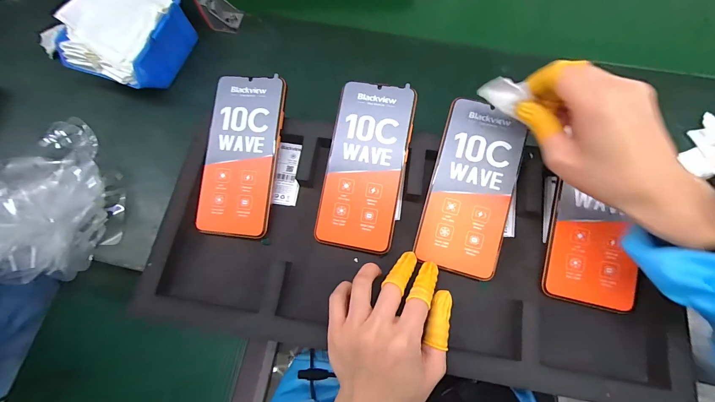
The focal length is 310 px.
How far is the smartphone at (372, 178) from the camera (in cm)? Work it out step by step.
Edge pixels: (383, 85), (352, 249)
Actual span parallel to the image plane ≈ 17.0 cm
Span in the image = √((383 - 352)² + (249 - 85)²) = 167 px
Distance = focal length × actual span / span in the image = 310 × 17.0 / 167 = 31.6 cm
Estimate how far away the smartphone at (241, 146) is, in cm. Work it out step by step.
Edge pixels: (255, 77), (230, 236)
Actual span parallel to the image plane ≈ 16.7 cm
Span in the image = √((255 - 230)² + (236 - 77)²) = 161 px
Distance = focal length × actual span / span in the image = 310 × 16.7 / 161 = 32.2 cm
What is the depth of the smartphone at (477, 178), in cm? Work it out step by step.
Edge pixels: (488, 105), (446, 270)
Actual span parallel to the image plane ≈ 16.6 cm
Span in the image = √((488 - 446)² + (270 - 105)²) = 170 px
Distance = focal length × actual span / span in the image = 310 × 16.6 / 170 = 30.3 cm
